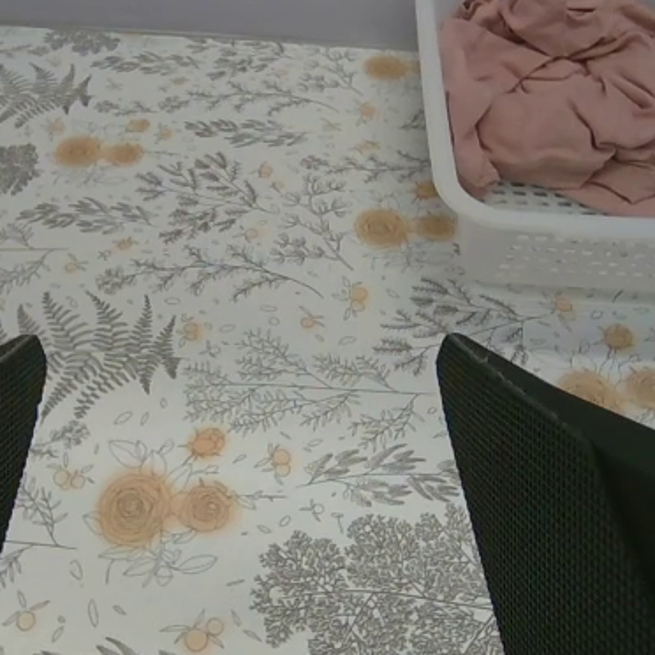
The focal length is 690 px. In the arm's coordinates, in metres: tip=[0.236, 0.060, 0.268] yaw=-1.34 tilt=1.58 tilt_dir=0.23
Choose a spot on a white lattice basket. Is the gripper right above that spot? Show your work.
White lattice basket: at (597, 240)
Where the gripper would land: (269, 634)
Error right in the picture: about 0.186 m
Error up in the picture: about 0.171 m
Picture right, in the arm's axes = (cos(yaw), sin(yaw)) = (cos(-1.34), sin(-1.34)) = (0.229, -0.973)
Picture up, in the arm's axes = (-sin(yaw), cos(yaw)) = (0.973, 0.229)
Move = error right * picture right + error up * picture up = 0.186 * (0.229, -0.973) + 0.171 * (0.973, 0.229) = (0.209, -0.142) m
New position = tip + move = (0.236, 0.060) + (0.209, -0.142) = (0.445, -0.082) m
Length of the move = sqrt(0.209^2 + (-0.142)^2) = 0.253 m
Lined up (within 0.02 m)? 0.253 >= 0.02, so no
